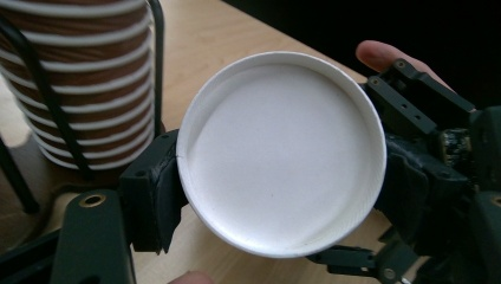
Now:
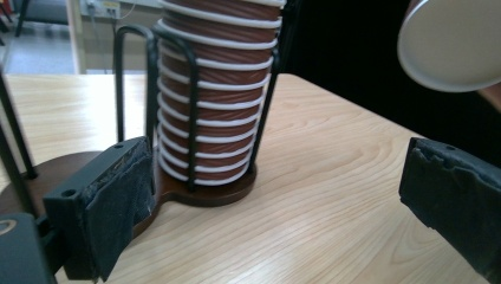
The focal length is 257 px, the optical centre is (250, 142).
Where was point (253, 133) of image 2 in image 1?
[149, 100]
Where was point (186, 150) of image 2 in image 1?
[63, 140]
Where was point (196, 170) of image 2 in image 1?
[86, 157]
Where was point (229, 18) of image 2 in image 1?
out of view
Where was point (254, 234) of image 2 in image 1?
hidden
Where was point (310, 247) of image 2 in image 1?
hidden
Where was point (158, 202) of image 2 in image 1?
[50, 200]
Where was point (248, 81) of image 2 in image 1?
[116, 52]
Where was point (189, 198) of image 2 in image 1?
[87, 186]
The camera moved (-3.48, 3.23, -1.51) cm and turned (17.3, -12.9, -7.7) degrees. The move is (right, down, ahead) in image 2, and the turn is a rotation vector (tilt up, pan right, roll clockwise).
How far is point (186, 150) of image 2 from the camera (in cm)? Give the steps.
In image 1: (63, 140)
Lens distortion: small
With the camera's turn undone = (63, 140) rotated by (-17.3, 12.9, 7.7) degrees = (133, 196)
Shift in x = 133 - 186 = -53 px
Pixels from centre = 133 - 250 = -117 px
Depth = (focal length × move right - pixels from centre × move ahead) / shift = (257 × (-3.48) - (-117) × (-1.51)) / (-53) = (-894.36 - 176.67) / (-53) = -1071.03 / (-53) = 20.2 cm
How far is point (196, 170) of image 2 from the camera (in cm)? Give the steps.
In image 1: (86, 157)
Lens distortion: small
With the camera's turn undone = (86, 157) rotated by (-17.3, 12.9, 7.7) degrees = (147, 215)
Shift in x = 147 - 196 = -49 px
Pixels from centre = 147 - 250 = -103 px
Depth = (focal length × move right - pixels from centre × move ahead) / shift = (257 × (-3.48) - (-103) × (-1.51)) / (-49) = (-894.36 - 155.53) / (-49) = -1049.89 / (-49) = 21.4 cm
